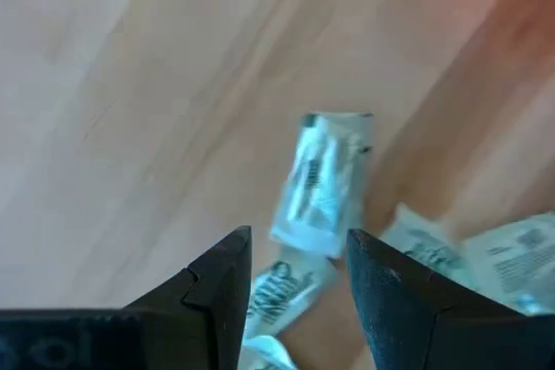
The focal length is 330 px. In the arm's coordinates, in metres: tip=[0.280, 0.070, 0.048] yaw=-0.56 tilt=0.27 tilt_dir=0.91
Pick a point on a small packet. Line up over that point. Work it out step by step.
Small packet: pixel (320, 206)
Spot straight below the gripper: (293, 221)
Offset right in the image ≈ 0.012 m
Offset up in the image ≈ 0.007 m
Image right, in the arm's axes = (cos(yaw), sin(yaw)) = (cos(-0.56), sin(-0.56)) = (0.847, -0.531)
Image up, in the arm's axes = (-sin(yaw), cos(yaw)) = (0.531, 0.847)
Move = offset right · image right + offset up · image up = 0.012 · (0.847, -0.531) + 0.007 · (0.531, 0.847) = (0.014, 0.000) m
New position = tip + move = (0.280, 0.070) + (0.014, 0.000) = (0.294, 0.070) m
Length of the move = √(0.014² + 0.000²) = 0.014 m
Already lined up (within 0.02 m)? 0.014 < 0.02, so yes
